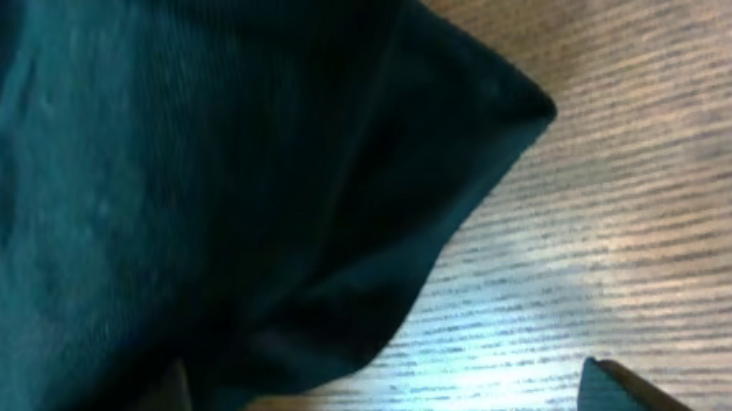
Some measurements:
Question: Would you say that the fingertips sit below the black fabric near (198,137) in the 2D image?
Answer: yes

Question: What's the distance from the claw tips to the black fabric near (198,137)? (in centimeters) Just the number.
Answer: 5.4

